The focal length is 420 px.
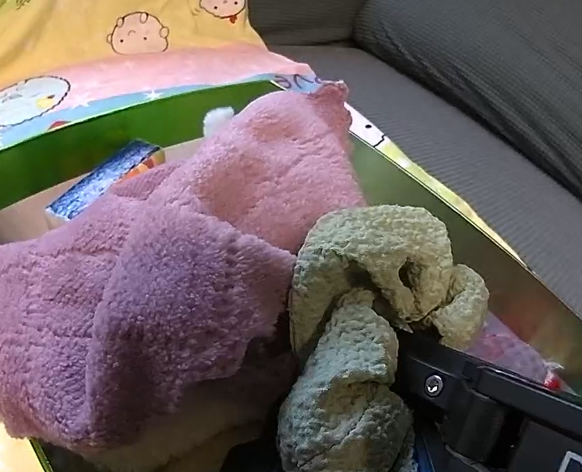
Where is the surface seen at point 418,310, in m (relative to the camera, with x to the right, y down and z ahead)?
(0.032, 0.018, 0.101)

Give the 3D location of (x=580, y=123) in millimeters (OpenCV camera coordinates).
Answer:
(360, -161, 440)

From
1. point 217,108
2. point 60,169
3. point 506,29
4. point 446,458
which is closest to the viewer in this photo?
point 446,458

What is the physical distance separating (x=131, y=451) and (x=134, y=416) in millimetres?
17

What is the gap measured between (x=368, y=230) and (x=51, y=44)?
1.577ft

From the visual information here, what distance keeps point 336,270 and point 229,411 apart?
0.142 feet

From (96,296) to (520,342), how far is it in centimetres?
18.5

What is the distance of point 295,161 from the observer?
0.442 ft

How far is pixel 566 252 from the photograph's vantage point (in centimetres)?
35.4

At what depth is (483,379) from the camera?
0.244 feet

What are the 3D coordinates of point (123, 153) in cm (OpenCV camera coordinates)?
(-8.9, -4.6, 21.0)

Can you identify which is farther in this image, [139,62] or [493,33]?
[493,33]

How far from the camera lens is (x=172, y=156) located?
25.3 cm

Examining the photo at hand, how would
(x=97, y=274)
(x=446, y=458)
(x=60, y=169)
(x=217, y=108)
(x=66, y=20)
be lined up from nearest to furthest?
(x=446, y=458), (x=97, y=274), (x=60, y=169), (x=217, y=108), (x=66, y=20)

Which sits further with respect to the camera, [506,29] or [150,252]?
[506,29]

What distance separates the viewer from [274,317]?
0.300 ft

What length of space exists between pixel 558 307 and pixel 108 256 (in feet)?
0.59

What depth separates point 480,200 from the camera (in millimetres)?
377

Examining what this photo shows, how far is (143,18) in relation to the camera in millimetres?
458

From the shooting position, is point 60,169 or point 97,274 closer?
point 97,274

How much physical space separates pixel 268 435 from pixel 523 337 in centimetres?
14.9

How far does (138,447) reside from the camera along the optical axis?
0.288 ft

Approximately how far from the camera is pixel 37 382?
8.1cm
